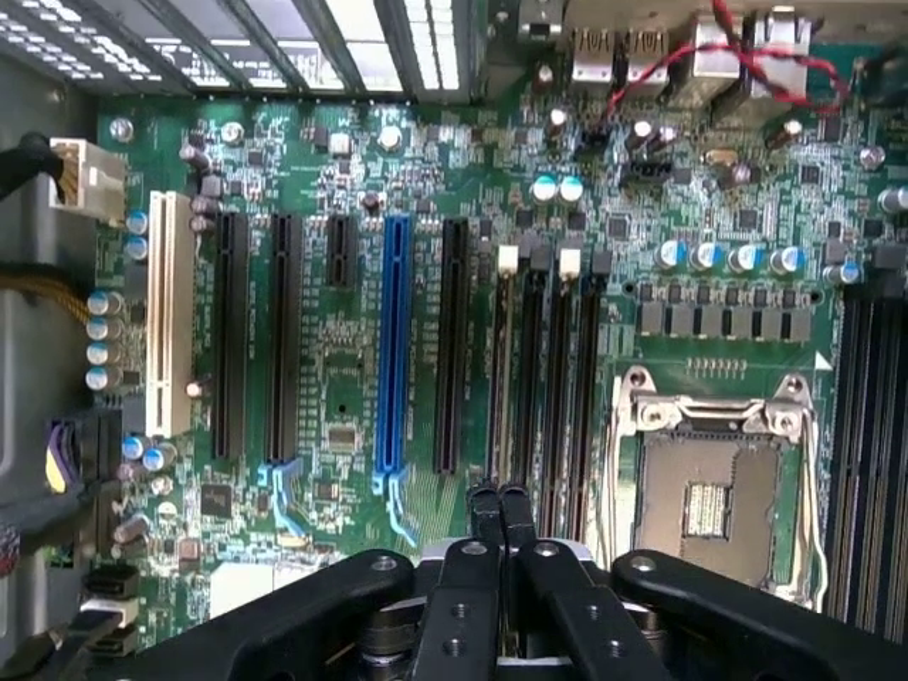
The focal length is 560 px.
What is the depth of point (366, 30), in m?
0.153
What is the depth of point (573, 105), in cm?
19.7
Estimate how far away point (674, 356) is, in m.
0.200
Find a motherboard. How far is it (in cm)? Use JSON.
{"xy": [356, 412], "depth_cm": 20.7}
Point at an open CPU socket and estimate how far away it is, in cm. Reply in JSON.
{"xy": [710, 490], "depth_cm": 20.1}
